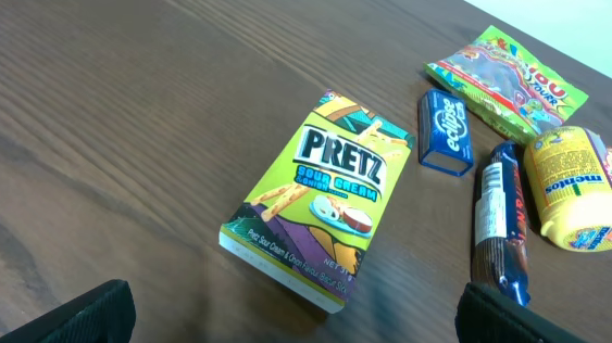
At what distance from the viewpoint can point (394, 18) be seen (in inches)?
17.20

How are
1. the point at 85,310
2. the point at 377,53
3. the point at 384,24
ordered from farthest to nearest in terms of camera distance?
the point at 384,24 > the point at 377,53 > the point at 85,310

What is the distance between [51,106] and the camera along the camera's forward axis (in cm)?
23.3

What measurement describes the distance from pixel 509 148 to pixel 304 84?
18.1 cm

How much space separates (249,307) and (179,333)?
1.50 inches

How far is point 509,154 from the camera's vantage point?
0.957 ft

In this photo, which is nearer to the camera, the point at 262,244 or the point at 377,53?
the point at 262,244

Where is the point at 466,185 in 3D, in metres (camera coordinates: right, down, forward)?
(0.135, 0.011, 0.301)

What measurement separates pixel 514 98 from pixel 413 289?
0.25 m

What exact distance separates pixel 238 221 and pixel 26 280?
0.11 metres

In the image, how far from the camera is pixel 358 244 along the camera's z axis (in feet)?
0.66

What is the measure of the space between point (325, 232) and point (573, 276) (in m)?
0.21

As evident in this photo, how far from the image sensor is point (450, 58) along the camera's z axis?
38.3 centimetres

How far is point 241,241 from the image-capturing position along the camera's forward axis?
7.53 inches

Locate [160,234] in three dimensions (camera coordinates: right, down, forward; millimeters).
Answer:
(-86, 37, 204)

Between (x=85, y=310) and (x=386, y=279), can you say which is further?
(x=386, y=279)

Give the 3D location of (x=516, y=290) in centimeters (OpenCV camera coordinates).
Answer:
(12.9, 7.3, 21.8)

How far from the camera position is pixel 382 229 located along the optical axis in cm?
24.9

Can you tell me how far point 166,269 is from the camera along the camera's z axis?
0.634 feet

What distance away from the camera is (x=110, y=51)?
0.28 metres

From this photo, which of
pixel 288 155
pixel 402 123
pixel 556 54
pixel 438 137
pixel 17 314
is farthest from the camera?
pixel 556 54

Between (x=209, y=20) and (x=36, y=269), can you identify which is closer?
(x=36, y=269)

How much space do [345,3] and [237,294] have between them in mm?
365
